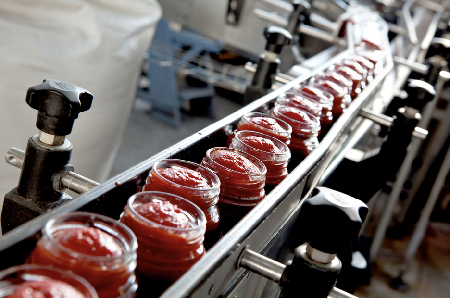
Operator: What gripper opening do I need for the black plastic knob near (57, 105)? Round it.
Robot: 5 cm
Operator: How far from the camera would you say the jar rim near (91, 216) is? Round it.
Robot: 43 cm
Operator: How far is the metal pipe near (66, 180) from where the picture was taken? Round it.
Robot: 55 cm
Operator: What's the minimum gripper opening that fits around the jar filled with red sauce near (165, 233)? Round it.
Robot: 6 cm
Operator: Planning a pinch grasp on the black adjustment knob near (331, 219): how wide is it? Round it.
Robot: 5 cm
